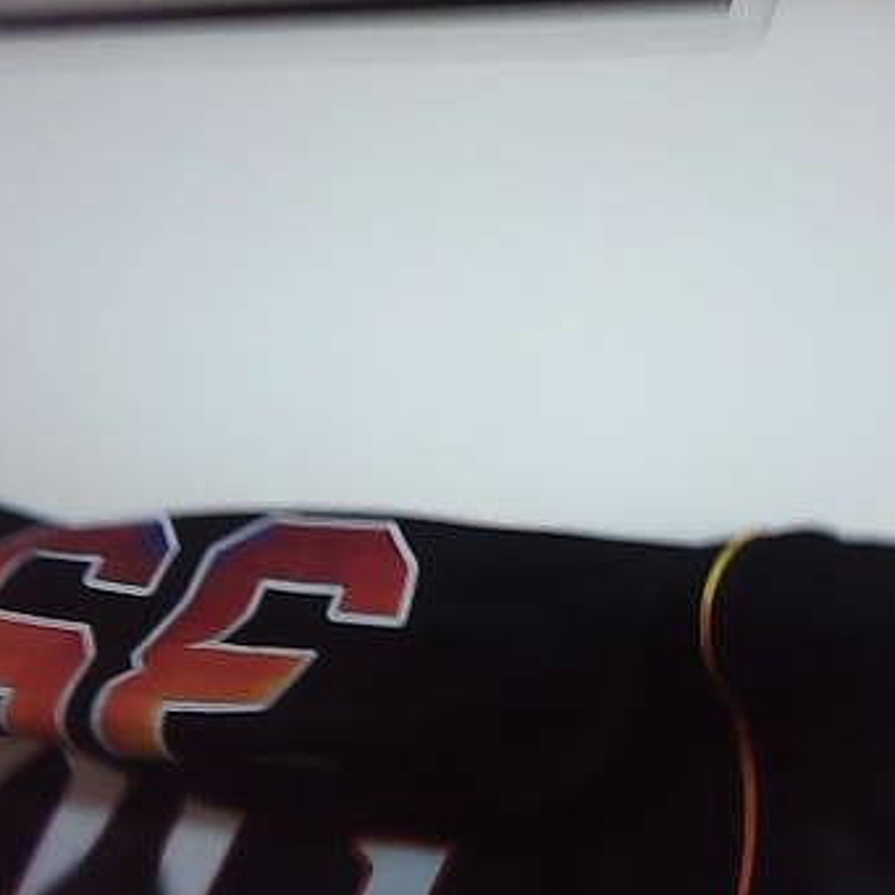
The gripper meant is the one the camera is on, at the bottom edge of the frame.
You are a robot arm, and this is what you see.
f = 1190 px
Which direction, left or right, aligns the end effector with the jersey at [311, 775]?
left
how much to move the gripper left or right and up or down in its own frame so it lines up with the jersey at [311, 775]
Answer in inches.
left by 2.8 and down by 6.8
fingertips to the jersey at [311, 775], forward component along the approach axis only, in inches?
6.3
